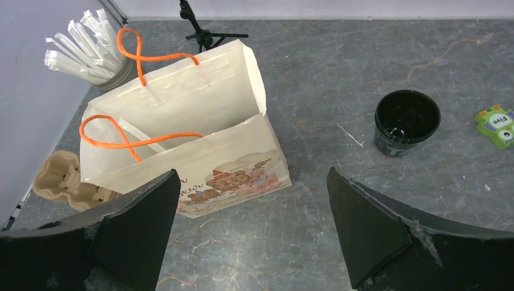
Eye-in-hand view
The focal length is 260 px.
Question: How far are the pincers' tips from the paper bag at column 202, row 98 in m? Tell me briefly.
Answer: 0.261 m.

Question: How far must the fingertips go to be at the black cup at column 407, row 113 in m? Tell me briefly.
Answer: 0.395 m.

